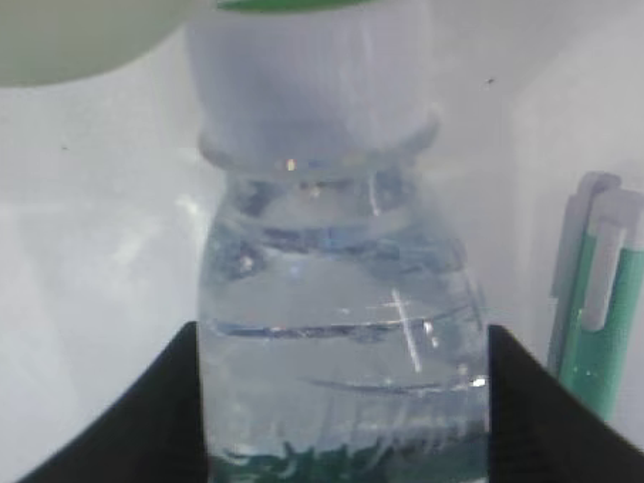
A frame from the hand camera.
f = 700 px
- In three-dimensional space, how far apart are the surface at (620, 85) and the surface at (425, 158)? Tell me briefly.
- Estimated: 5.1 cm.
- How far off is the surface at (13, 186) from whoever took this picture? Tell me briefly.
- 16.5 cm from the camera.
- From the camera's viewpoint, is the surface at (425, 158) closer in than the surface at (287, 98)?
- No
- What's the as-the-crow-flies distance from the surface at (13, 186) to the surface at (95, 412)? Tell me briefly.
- Straight line: 6.7 cm.
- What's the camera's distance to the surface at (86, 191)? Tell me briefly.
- Approximately 16.8 cm.
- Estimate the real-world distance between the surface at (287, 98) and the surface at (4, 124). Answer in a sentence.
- They're about 6.6 cm apart.
